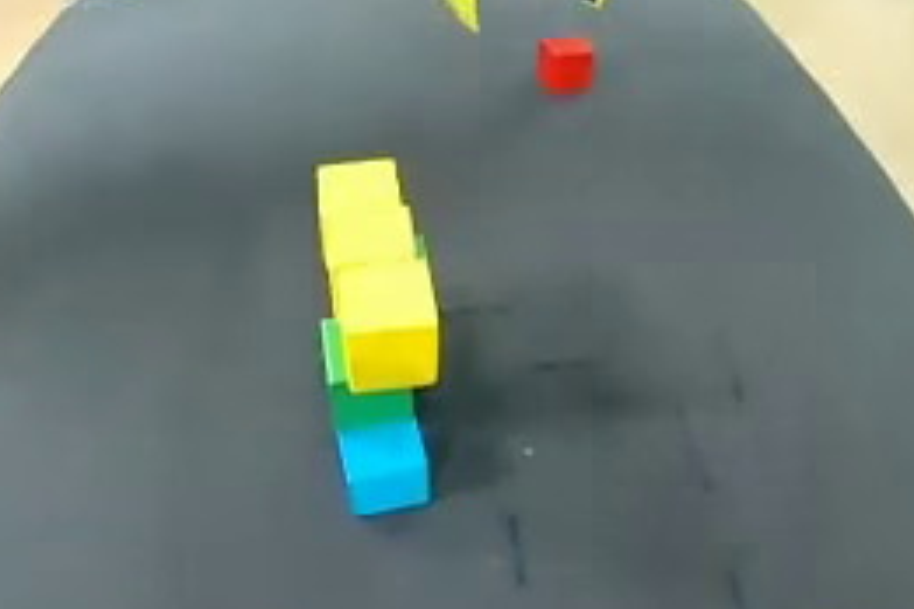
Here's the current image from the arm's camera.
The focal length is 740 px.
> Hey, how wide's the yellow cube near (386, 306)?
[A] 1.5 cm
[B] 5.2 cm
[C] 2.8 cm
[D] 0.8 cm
[C] 2.8 cm
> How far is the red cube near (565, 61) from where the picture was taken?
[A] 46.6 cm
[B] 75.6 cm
[A] 46.6 cm
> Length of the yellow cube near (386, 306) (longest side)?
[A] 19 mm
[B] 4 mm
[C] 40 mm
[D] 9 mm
[C] 40 mm
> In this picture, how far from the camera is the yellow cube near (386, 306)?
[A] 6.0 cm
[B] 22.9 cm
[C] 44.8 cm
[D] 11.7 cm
[B] 22.9 cm
